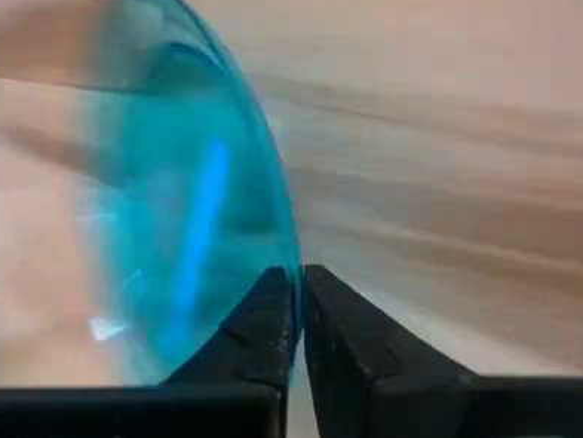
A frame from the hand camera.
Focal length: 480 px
Prompt: How far back from the lens is pixel column 284, row 324?
Response: 76 mm

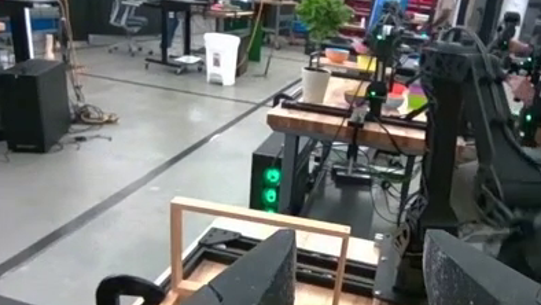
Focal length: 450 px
Prompt: How far back from the lens is pixel column 94, row 257?
Response: 2278 mm

